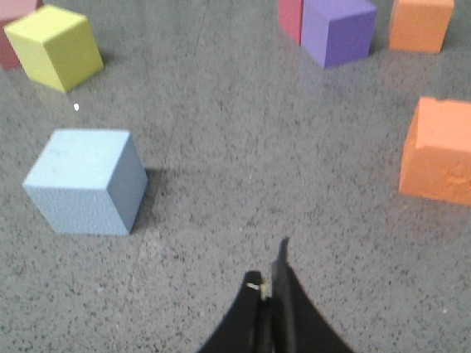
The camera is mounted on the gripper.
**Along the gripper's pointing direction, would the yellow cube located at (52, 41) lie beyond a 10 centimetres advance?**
Yes.

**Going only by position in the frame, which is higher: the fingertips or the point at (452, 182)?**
In the frame, the point at (452, 182) appears higher than the fingertips.

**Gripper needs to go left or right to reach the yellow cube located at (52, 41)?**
Left, no doubt.

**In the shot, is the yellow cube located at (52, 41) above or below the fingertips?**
In the shot, the yellow cube located at (52, 41) is above the fingertips.

